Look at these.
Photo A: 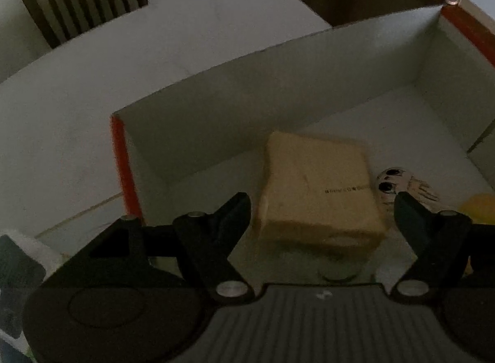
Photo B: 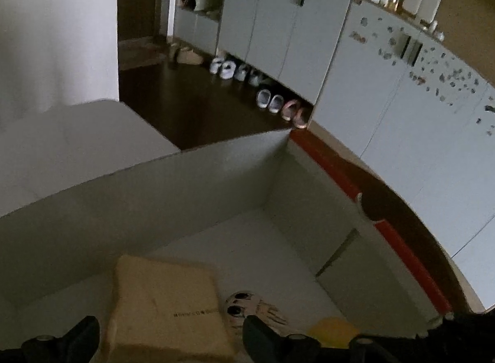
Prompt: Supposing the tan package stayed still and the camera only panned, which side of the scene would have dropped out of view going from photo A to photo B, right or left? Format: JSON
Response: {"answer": "left"}

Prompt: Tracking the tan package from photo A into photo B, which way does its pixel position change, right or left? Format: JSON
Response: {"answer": "left"}

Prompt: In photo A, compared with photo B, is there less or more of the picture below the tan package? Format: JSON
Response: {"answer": "more"}

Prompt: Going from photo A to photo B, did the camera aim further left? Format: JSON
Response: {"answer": "no"}

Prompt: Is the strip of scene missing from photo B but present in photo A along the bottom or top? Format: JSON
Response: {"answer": "bottom"}

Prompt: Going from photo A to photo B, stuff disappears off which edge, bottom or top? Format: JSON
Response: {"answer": "bottom"}

